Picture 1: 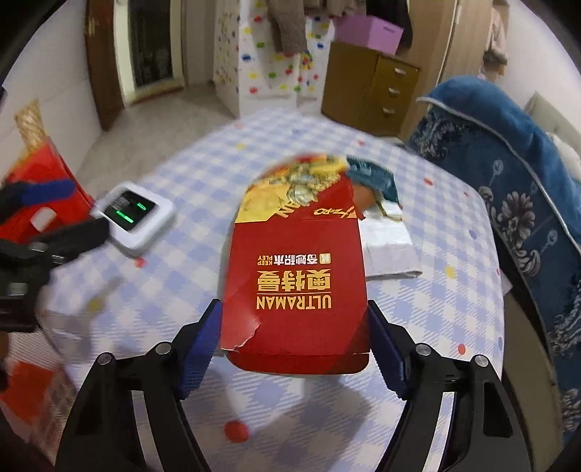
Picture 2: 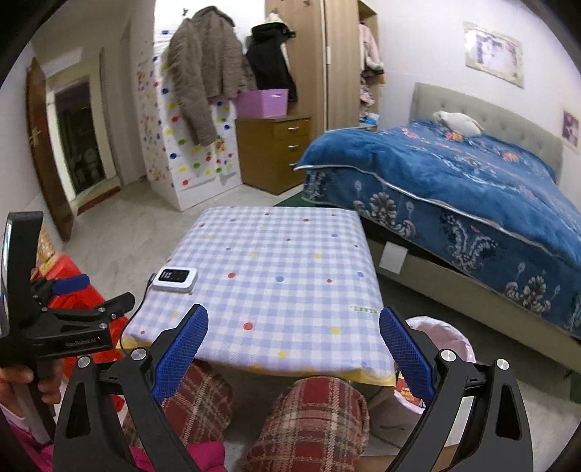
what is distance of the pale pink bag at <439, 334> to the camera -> Roughly 48.0 cm from the viewpoint.
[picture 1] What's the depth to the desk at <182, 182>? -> The camera is 21.3 cm from the desk at <182, 182>.
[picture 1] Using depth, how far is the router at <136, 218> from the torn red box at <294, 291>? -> Approximately 14.6 cm.
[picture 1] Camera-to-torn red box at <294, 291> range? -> It's 12.0 cm away.
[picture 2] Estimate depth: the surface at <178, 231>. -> Roughly 136.6 cm from the viewpoint.
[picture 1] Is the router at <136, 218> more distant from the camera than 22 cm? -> no
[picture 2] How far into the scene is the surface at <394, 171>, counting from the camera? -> Roughly 57.0 cm from the viewpoint.
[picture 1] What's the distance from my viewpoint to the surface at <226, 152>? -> About 25.4 cm from the camera.
